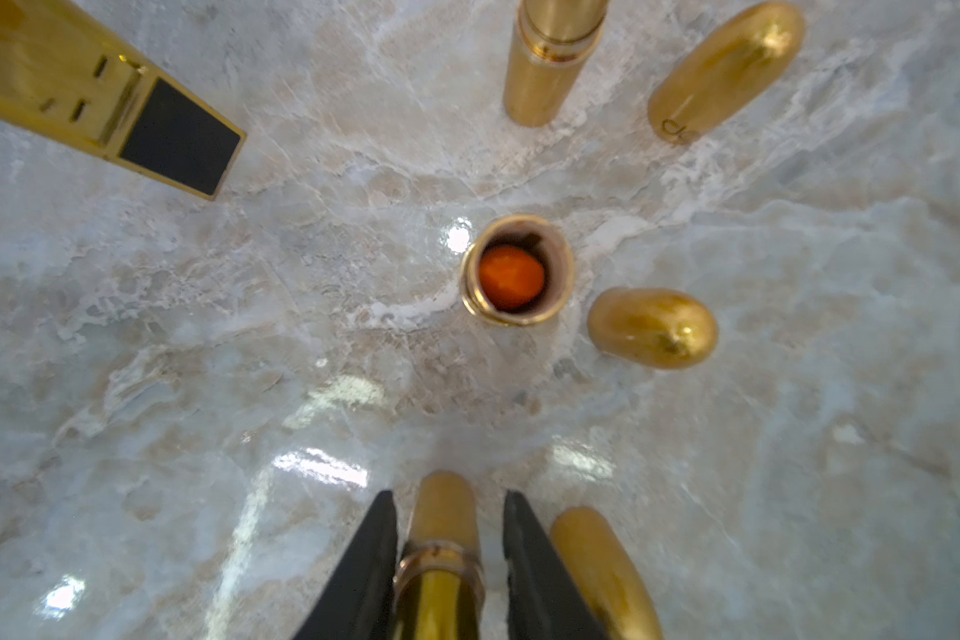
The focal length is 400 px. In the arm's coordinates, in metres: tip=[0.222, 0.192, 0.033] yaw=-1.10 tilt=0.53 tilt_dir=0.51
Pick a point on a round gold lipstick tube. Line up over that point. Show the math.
Round gold lipstick tube: at (440, 556)
Going straight down, the gripper lands at: (458, 511)
Gap right in the image: about -0.003 m
Gap up in the image: about 0.001 m
Image right, in the arm's axes = (cos(yaw), sin(yaw)) = (cos(-1.10), sin(-1.10)) = (0.454, -0.891)
Image up, in the arm's axes = (-sin(yaw), cos(yaw)) = (0.891, 0.454)
Move = gap right * image right + gap up * image up = -0.003 * (0.454, -0.891) + 0.001 * (0.891, 0.454) = (0.000, 0.003) m
New position = tip + move = (0.222, 0.192) + (0.000, 0.003) = (0.222, 0.195) m
Length of the move = sqrt(0.000^2 + 0.003^2) = 0.003 m
Lined up before the move (within 0.02 m)? 0.003 < 0.02, so yes
